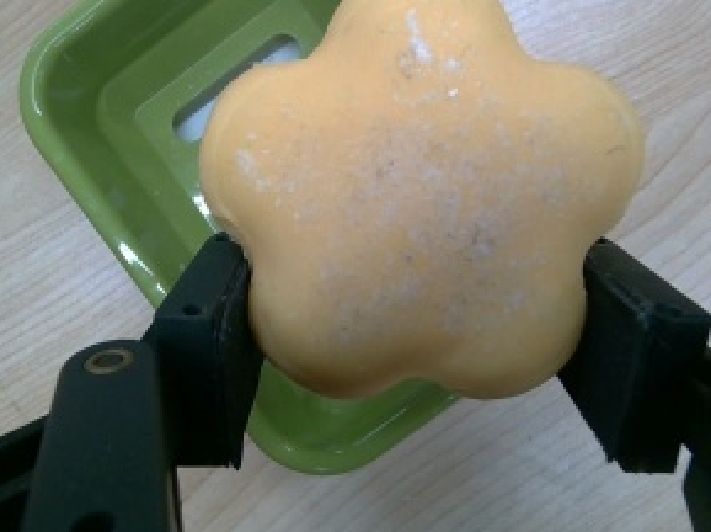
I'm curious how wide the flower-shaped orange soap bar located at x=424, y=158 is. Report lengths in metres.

0.065 metres

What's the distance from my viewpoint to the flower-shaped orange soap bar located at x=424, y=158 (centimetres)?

7.4 centimetres

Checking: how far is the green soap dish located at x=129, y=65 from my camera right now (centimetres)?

14.3 centimetres

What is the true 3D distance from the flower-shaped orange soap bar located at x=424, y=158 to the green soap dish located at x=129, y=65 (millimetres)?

104 millimetres

